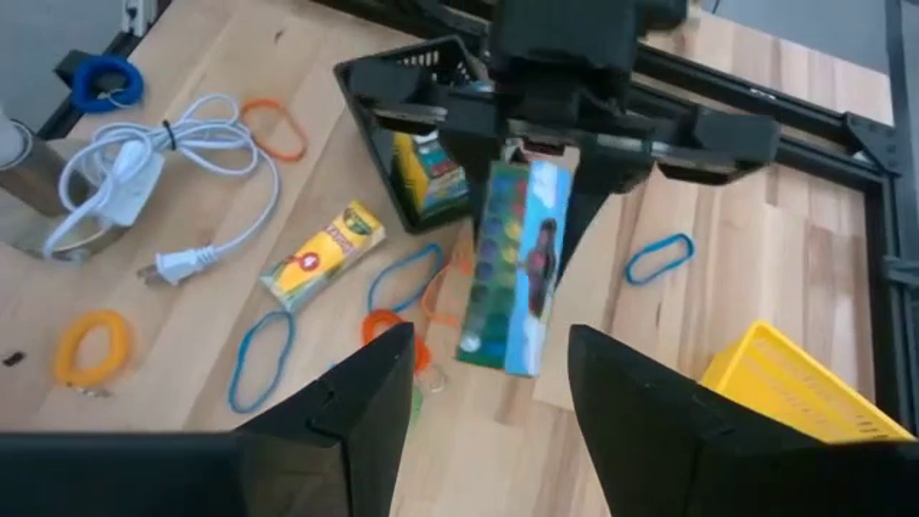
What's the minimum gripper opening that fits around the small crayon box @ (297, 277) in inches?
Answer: around 1.3 inches
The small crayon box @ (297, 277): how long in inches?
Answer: around 3.7 inches
